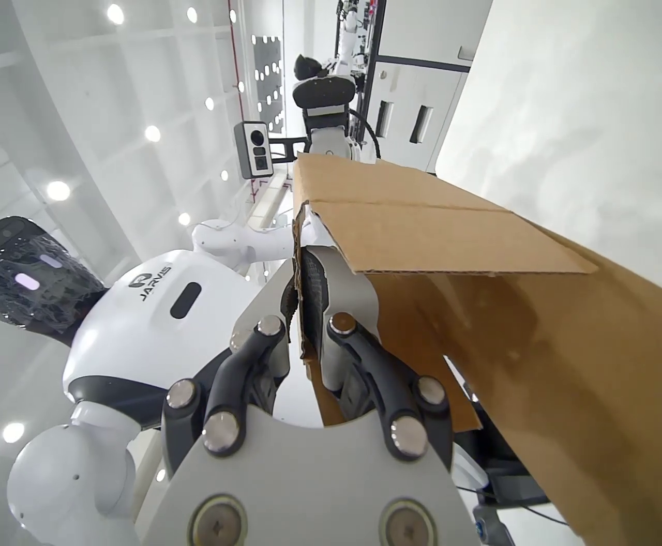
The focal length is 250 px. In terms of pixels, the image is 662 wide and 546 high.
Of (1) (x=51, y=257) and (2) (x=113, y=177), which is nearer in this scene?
(1) (x=51, y=257)

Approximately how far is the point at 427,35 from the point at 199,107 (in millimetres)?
5239

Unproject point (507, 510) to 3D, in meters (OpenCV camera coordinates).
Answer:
(0.499, 0.645, 0.586)

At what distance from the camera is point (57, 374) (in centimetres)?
269.9

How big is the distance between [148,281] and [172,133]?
4.86m

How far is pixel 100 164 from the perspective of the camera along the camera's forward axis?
3.01m

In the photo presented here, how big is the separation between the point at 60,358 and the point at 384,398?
415.5cm

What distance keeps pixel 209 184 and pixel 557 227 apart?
562.8cm

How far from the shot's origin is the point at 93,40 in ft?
8.91

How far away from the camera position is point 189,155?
4.46m

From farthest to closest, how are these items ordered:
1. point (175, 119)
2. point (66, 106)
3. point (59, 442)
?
point (175, 119)
point (66, 106)
point (59, 442)

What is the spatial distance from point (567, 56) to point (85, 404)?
0.75 m

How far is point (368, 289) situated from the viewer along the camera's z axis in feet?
0.32

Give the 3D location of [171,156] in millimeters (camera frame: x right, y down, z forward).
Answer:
(-2488, -1846, 4106)

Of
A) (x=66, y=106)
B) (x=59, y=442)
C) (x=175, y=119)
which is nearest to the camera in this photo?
(x=59, y=442)

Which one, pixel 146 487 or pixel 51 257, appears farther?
pixel 146 487

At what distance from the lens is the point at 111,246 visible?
3283 millimetres

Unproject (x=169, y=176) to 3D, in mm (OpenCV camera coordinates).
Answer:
(-2524, -1506, 4122)

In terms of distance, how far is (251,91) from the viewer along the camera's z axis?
17.710 feet

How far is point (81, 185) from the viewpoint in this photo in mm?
2846

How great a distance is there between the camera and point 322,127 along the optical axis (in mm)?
263

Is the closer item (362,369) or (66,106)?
(362,369)

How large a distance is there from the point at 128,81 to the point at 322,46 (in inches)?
146.83
